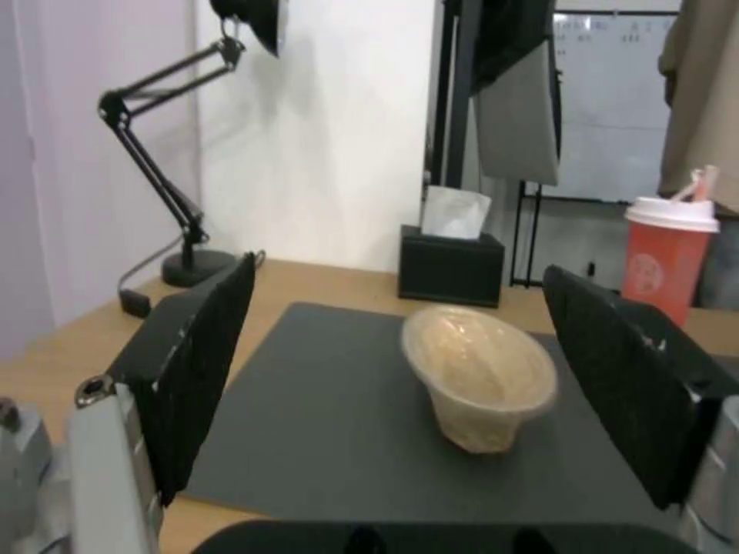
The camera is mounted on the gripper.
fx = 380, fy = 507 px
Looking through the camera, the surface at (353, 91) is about 32.0 in away.
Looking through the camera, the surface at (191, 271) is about 27.2 in away.
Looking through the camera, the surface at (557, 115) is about 66.7 in away.
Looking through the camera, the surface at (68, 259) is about 37.1 in away.
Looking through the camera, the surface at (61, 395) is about 15.6 in away.
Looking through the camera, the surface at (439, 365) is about 17.4 in away.
